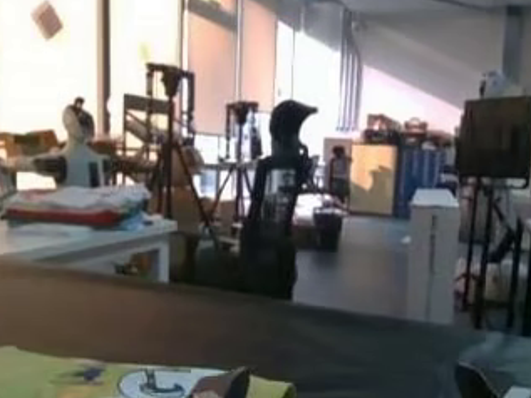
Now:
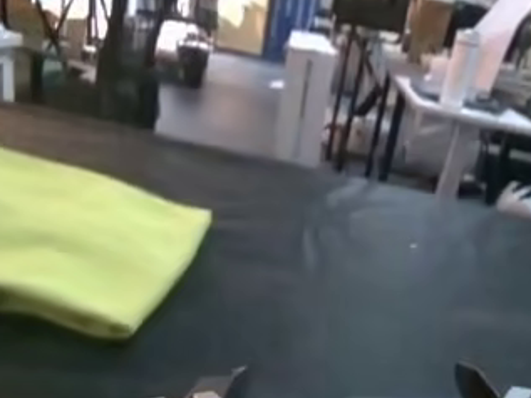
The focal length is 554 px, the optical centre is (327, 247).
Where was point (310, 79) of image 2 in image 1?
[436, 232]
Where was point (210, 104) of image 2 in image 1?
[345, 264]
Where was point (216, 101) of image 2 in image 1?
[351, 260]
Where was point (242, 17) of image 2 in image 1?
[371, 182]
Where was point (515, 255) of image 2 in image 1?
out of view
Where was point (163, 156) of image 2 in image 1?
[290, 323]
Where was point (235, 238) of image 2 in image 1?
out of view
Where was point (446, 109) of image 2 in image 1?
out of view
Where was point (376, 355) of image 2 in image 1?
out of view
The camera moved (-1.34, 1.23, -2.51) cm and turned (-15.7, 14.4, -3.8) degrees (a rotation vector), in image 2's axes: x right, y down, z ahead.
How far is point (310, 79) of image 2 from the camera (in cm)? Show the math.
Same point in image 1: (436, 232)
Lens distortion: small
With the camera's turn undone = (436, 232) rotated by (15.7, -14.4, 3.8) degrees = (302, 79)
Shift in x = 302 - 310 = -8 px, too small to triangulate
Depth by eye: about 131.2 cm
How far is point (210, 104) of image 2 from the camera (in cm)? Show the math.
Same point in image 1: (345, 264)
Lens distortion: small
With the camera's turn undone = (345, 264) rotated by (15.7, -14.4, 3.8) degrees = (205, 104)
Shift in x = 205 - 210 = -5 px, too small to triangulate
Depth by eye: about 462.8 cm
